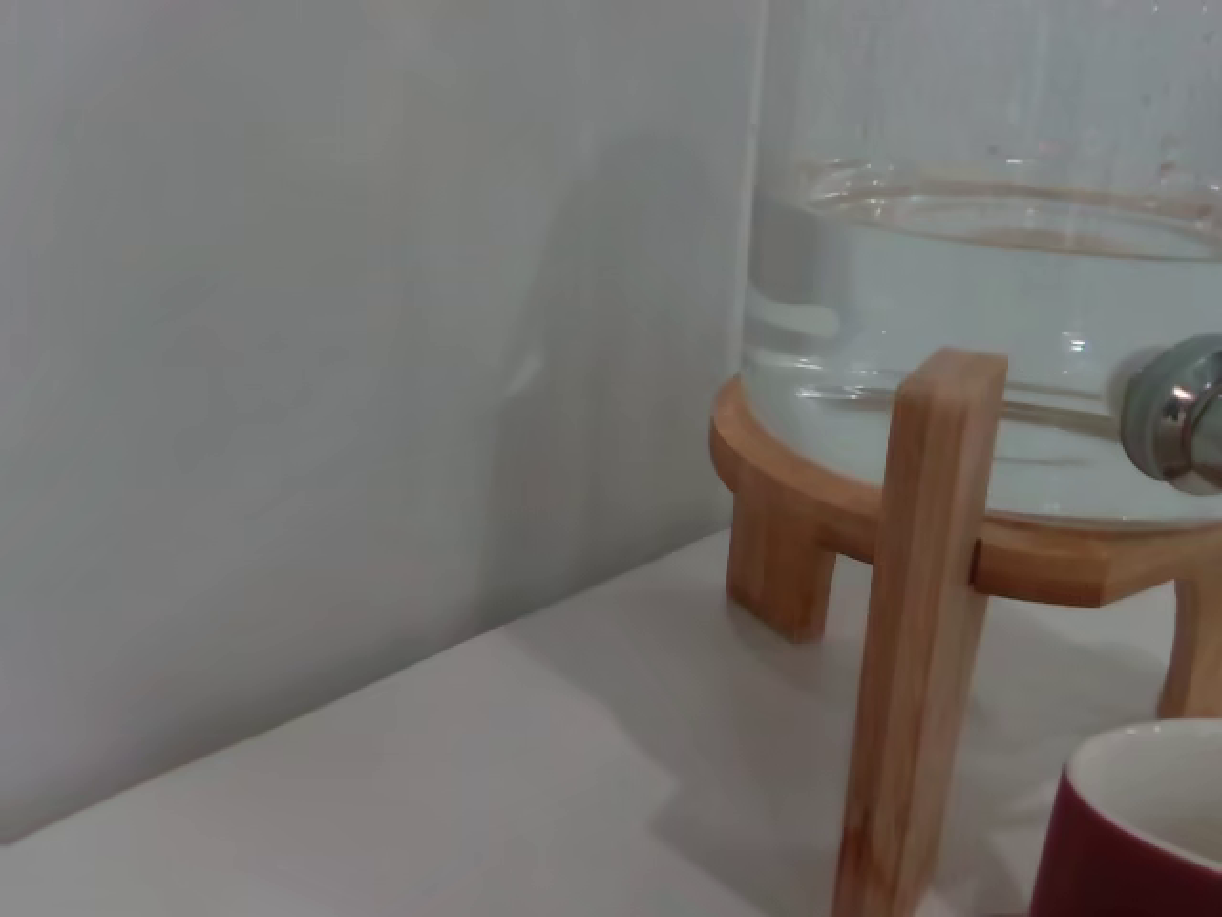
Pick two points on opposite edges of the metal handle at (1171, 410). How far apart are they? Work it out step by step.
Physical size ≈ 2.8 cm
Opposite edges: (1171, 348), (1171, 484)
Size in pixels = 484 - 348 = 136 px
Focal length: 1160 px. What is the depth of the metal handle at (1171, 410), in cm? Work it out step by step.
Distance from the camera = focal length · physical size / size in pixels = 1160 · 2.8 / 136 = 23.9 cm
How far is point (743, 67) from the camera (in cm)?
41.7
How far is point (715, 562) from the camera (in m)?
0.45
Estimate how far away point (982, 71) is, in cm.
26.0
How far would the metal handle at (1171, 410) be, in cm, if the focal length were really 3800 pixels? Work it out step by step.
Distance from the camera = focal length · physical size / size in pixels = 3800 · 2.8 / 136 = 78.2 cm
